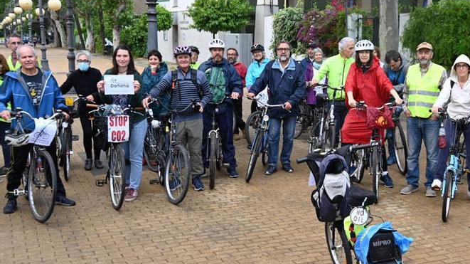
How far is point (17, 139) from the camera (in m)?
6.945
